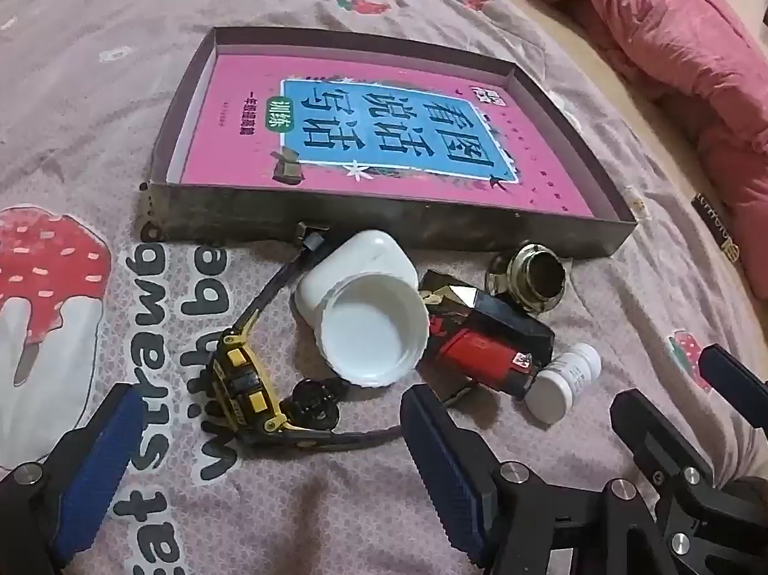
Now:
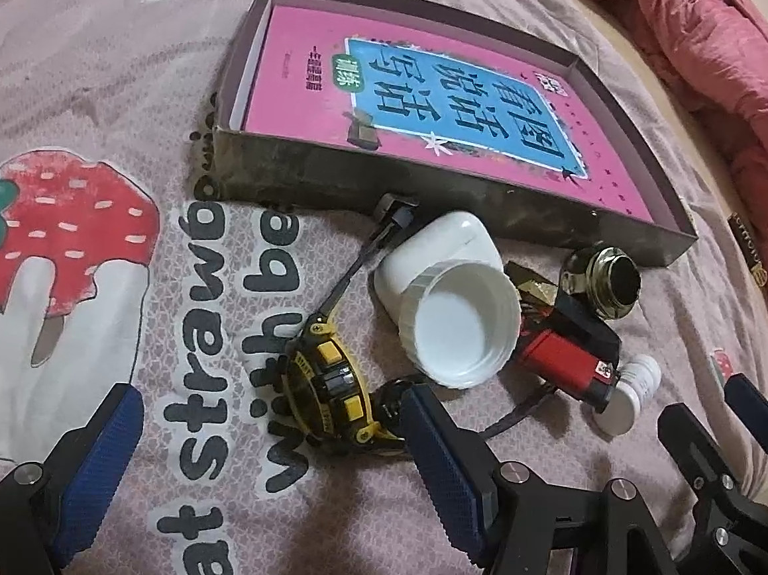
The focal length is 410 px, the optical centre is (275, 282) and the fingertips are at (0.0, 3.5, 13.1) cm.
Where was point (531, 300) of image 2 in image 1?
[448, 303]
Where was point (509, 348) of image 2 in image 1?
[420, 348]
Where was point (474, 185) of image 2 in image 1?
[389, 205]
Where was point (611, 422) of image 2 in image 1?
[544, 411]
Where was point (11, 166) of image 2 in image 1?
out of view
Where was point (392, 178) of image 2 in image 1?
[310, 209]
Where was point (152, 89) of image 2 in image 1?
[108, 146]
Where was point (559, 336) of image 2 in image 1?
[478, 334]
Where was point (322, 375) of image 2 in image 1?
[230, 376]
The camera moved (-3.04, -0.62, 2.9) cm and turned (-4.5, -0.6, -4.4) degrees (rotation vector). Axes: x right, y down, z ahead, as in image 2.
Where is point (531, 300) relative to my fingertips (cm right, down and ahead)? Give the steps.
In image 1: (448, 303)
Lens distortion: too large to triangulate
Depth by eye ~ 16.4 cm
Right of the camera ~ 11.9 cm
Down from the camera ~ 0.9 cm
Offset = (right, down, depth) - fingertips = (11.9, 0.9, 16.4) - (0.0, 3.5, 13.1) = (11.9, -2.6, 3.3) cm
Between the fingers? no
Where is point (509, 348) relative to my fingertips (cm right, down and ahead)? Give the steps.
In image 1: (420, 348)
Lens distortion: too large to triangulate
Depth by eye ~ 14.7 cm
Right of the camera ~ 9.6 cm
Down from the camera ~ 2.7 cm
Offset = (right, down, depth) - fingertips = (9.6, 2.7, 14.7) - (0.0, 3.5, 13.1) = (9.6, -0.8, 1.6) cm
Between the fingers? no
